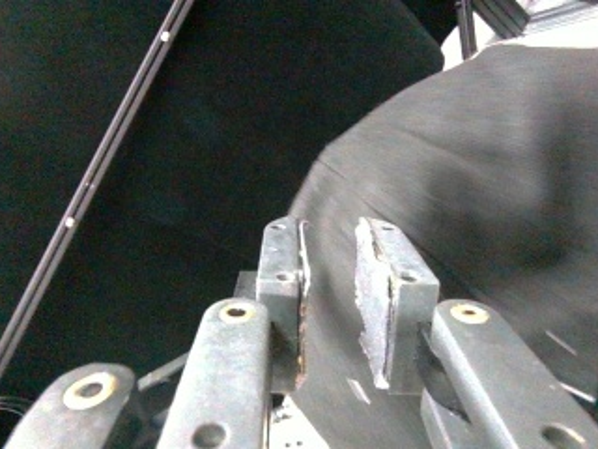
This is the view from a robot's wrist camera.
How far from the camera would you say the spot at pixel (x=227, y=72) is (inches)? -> 45.8 in
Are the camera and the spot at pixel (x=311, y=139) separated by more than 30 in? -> yes
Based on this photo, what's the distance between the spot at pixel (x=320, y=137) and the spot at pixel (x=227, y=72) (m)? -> 0.361 m
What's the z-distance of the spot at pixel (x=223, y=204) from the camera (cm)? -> 125.4 cm
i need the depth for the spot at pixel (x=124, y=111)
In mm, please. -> 1056 mm
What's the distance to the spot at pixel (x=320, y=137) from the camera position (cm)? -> 133.7 cm
